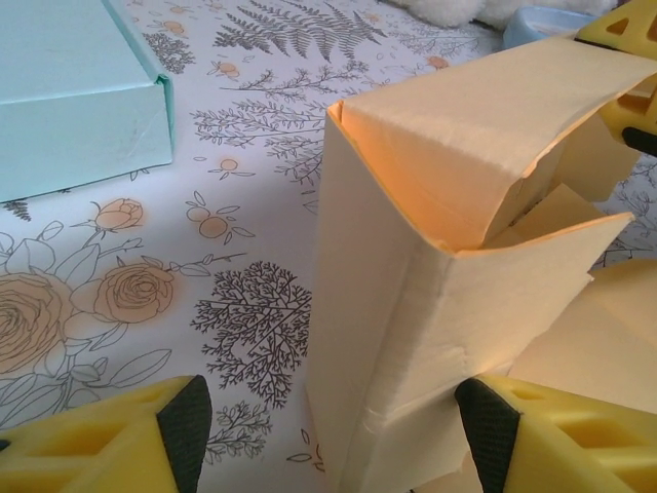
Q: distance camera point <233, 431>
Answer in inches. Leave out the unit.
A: 5.1
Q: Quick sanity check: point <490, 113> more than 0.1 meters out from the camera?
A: no
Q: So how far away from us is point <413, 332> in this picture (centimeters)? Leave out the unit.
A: 6.7
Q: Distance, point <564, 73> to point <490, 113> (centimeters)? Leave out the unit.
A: 4.3
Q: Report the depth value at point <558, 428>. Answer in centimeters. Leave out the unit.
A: 6.4
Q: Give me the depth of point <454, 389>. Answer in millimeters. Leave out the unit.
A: 90
